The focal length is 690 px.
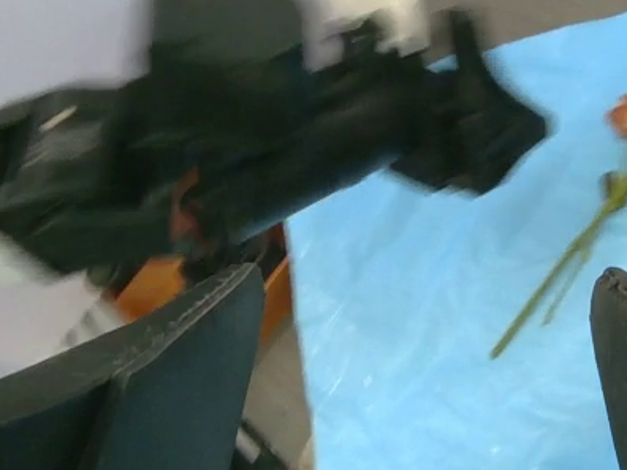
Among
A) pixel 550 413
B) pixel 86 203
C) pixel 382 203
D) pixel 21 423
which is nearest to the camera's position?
pixel 21 423

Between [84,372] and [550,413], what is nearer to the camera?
[84,372]

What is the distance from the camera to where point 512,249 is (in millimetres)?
629

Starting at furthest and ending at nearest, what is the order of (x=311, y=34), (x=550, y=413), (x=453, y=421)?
(x=453, y=421) > (x=550, y=413) > (x=311, y=34)

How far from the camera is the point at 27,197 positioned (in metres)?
0.30

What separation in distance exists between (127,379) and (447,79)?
28.0cm

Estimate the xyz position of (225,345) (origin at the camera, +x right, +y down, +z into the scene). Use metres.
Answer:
(-0.015, 0.020, 0.130)

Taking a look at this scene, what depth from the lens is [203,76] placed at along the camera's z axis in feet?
0.86

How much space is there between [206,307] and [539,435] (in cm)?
49.1

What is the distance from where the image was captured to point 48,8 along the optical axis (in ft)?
2.38

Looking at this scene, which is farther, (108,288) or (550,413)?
(108,288)

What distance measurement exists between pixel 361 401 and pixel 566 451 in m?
0.19

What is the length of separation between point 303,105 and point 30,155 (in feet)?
0.40

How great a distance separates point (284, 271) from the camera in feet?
2.35

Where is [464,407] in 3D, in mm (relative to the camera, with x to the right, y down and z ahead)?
(132, 150, 590)

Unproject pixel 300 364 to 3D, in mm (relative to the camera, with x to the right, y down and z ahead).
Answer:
(-10, 130, 708)

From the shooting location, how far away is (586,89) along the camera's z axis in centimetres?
67.1

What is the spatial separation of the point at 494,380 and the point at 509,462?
7.1 centimetres

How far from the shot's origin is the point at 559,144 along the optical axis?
2.158 ft

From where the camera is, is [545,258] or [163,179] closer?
[163,179]

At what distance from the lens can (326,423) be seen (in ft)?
2.11

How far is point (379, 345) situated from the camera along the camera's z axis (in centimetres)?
64.7

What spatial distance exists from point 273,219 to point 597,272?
37.0cm
